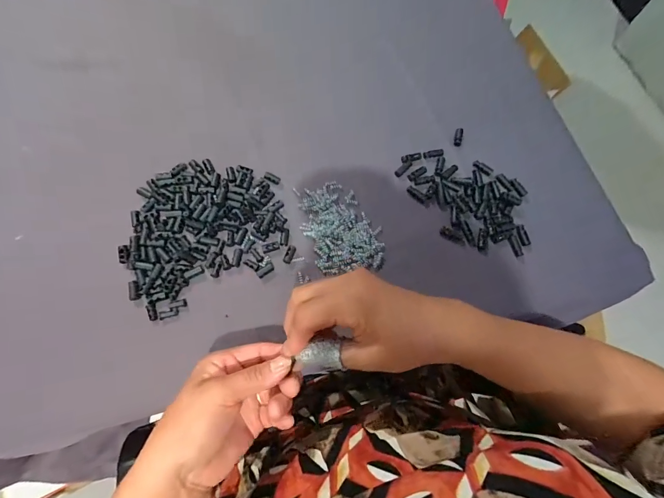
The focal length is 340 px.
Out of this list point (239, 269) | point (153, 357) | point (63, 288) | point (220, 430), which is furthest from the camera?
point (153, 357)

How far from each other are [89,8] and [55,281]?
1.331ft

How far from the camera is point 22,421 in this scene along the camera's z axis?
386 mm

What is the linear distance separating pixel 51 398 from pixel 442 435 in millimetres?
452

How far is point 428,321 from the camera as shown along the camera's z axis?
9.80 inches

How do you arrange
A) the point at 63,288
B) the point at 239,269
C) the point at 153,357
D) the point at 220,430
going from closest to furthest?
1. the point at 220,430
2. the point at 239,269
3. the point at 63,288
4. the point at 153,357

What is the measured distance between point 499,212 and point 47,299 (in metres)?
0.571

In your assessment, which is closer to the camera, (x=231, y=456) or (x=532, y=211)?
(x=231, y=456)

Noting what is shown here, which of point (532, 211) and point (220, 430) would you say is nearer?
point (220, 430)

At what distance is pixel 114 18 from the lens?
52.0 cm

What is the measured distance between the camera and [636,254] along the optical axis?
16.44 inches

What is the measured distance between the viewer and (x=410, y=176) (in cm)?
42.6

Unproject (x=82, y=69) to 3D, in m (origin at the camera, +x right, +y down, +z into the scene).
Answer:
(-0.360, -0.259, 0.494)

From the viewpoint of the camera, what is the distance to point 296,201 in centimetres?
39.9

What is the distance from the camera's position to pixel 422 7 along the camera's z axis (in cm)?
60.5

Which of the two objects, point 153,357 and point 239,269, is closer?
point 239,269

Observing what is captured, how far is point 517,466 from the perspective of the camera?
0.670ft

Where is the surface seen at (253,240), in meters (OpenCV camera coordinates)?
(-0.085, -0.009, 0.374)

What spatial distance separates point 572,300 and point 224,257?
52.0cm

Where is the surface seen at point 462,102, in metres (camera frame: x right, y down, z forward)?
(0.232, -0.262, 0.612)

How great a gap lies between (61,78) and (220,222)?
1.129 ft

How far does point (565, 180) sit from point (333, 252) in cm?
38.3

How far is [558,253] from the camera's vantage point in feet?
1.766
